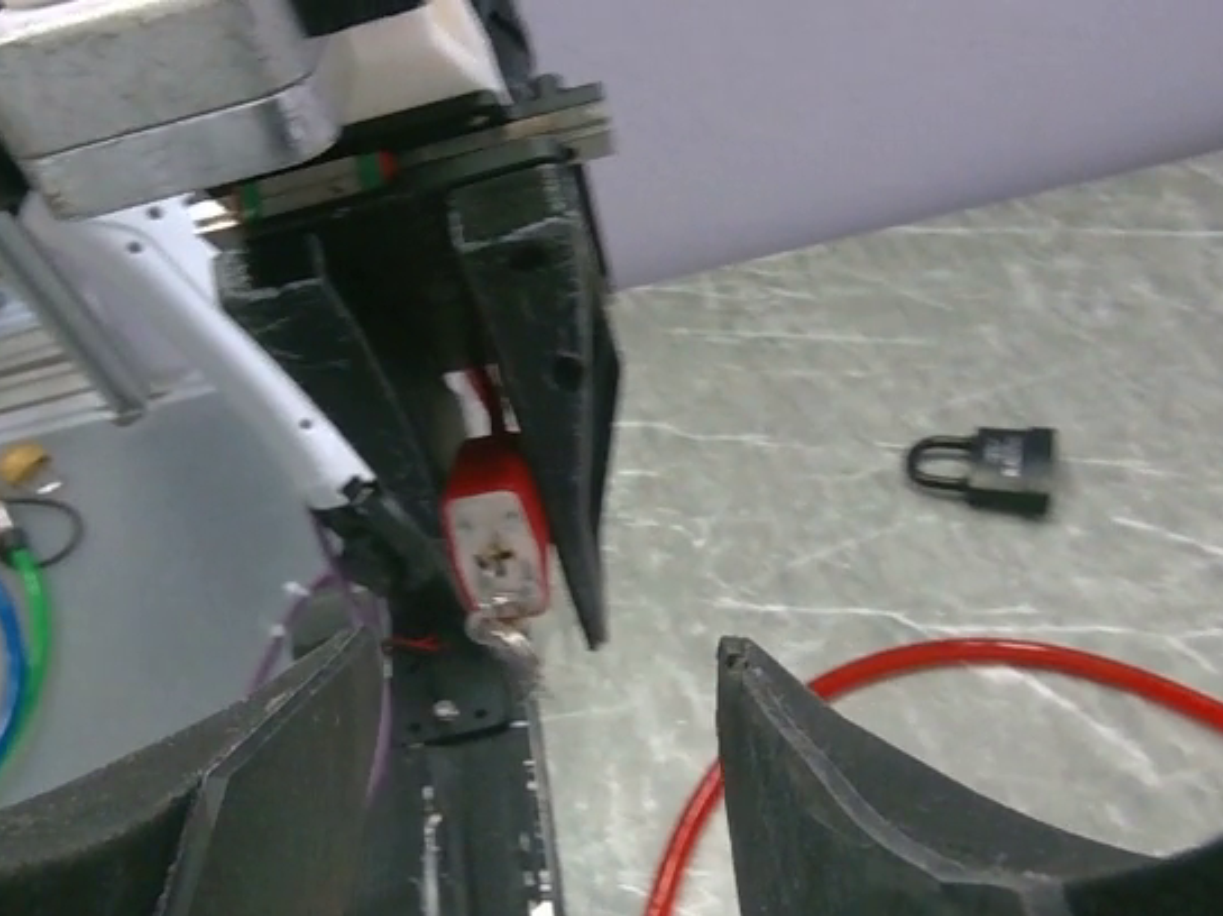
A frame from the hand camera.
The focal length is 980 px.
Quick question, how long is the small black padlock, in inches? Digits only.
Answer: 3.4
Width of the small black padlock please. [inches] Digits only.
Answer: 2.0
